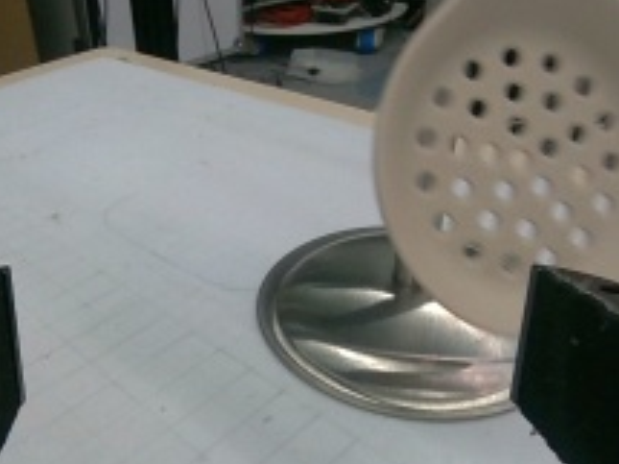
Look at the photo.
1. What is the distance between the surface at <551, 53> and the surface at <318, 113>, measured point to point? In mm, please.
approximately 358 millimetres
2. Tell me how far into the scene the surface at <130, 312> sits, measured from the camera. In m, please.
approximately 0.308 metres
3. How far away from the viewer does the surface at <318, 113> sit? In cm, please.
approximately 54.6 centimetres
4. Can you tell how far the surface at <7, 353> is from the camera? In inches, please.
approximately 3.5 inches
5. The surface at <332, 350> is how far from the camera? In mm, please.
approximately 283 millimetres
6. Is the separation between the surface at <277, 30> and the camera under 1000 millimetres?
no
